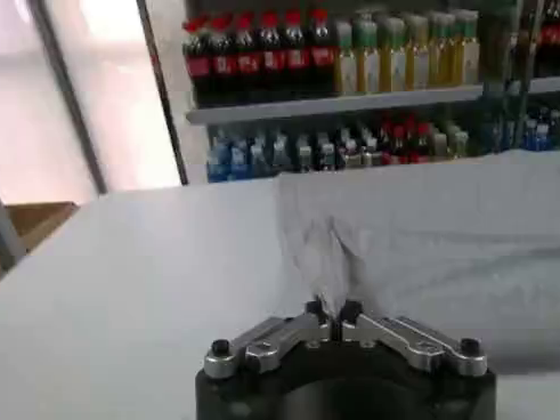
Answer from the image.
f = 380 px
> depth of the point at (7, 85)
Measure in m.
Roughly 1.763m from the viewpoint.
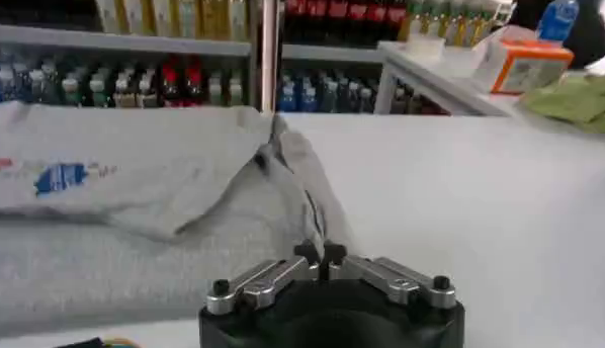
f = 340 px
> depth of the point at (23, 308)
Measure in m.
Roughly 0.176m from the viewpoint.
